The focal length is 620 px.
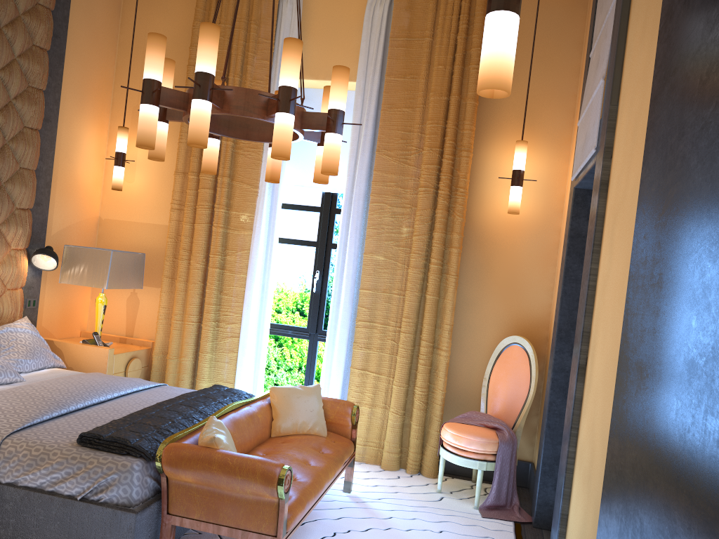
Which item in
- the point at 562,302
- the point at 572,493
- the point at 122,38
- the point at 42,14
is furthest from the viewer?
the point at 122,38

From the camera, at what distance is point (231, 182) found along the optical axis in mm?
5084

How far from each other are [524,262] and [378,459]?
6.20ft

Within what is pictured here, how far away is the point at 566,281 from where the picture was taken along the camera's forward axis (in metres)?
3.91

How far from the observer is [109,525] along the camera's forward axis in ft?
8.89

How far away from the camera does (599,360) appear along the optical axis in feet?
8.39

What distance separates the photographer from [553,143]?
470 centimetres

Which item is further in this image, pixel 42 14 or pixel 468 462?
pixel 42 14

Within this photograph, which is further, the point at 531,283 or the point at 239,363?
the point at 239,363

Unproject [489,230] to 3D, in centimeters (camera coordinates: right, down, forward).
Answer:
(100, -40, 480)

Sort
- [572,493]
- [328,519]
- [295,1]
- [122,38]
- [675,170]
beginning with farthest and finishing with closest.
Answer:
[122,38], [295,1], [328,519], [572,493], [675,170]

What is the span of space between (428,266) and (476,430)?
1.28 metres

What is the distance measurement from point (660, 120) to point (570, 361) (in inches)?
121

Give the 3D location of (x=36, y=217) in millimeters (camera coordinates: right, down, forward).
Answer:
(-2431, -487, 4690)

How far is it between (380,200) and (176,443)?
2599 mm

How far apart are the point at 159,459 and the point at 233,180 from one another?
2.81 m

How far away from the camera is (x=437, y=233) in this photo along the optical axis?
15.3 ft

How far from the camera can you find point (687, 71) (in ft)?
3.00

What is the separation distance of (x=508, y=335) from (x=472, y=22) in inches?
93.5

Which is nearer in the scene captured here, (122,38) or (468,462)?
(468,462)

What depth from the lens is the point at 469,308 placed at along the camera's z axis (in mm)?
4827

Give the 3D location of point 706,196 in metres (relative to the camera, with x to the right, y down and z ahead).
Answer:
(0.43, -0.10, 0.76)

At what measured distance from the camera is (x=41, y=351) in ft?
14.3
